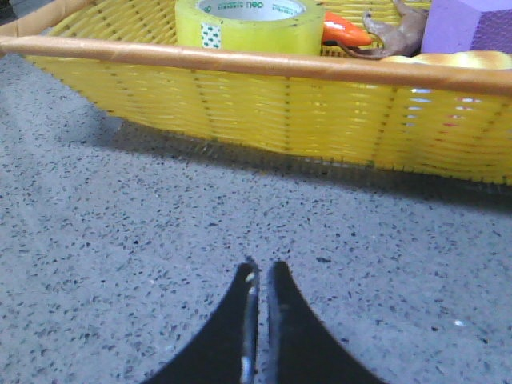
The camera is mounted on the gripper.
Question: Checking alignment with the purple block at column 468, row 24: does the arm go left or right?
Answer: right

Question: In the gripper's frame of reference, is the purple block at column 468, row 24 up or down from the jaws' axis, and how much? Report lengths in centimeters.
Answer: up by 8 centimeters

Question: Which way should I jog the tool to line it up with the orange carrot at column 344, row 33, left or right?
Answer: right

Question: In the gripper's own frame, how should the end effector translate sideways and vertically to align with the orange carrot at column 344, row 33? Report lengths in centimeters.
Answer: right by 8 centimeters, then up by 7 centimeters

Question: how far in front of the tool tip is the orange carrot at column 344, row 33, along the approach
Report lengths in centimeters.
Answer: 26 centimeters

